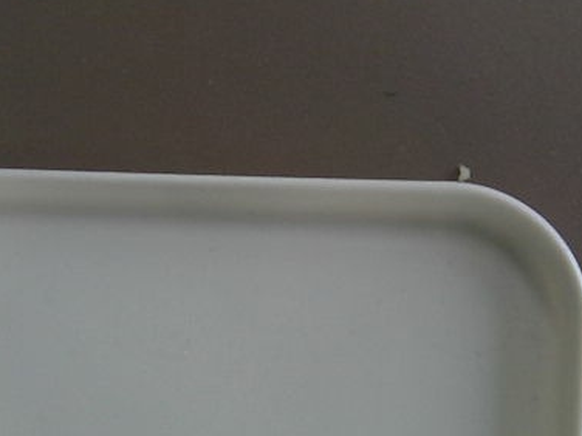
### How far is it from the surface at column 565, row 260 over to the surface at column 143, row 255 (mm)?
approximately 111 millimetres

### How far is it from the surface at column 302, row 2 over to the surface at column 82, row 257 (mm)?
approximately 94 millimetres

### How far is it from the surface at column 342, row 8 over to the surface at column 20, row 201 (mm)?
approximately 105 millimetres

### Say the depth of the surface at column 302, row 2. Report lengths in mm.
approximately 202 millimetres

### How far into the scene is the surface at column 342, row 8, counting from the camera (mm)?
approximately 201 millimetres

